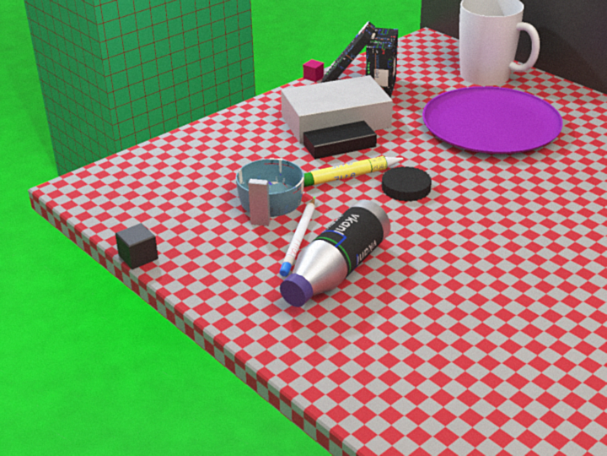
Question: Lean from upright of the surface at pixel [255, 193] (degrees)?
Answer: 0

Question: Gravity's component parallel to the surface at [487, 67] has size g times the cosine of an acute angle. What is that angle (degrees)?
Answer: 6

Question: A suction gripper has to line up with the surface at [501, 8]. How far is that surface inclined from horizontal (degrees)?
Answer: 88

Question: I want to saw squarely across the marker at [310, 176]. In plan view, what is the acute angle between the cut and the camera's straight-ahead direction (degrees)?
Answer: 21

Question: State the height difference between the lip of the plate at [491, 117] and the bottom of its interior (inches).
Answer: 0.4

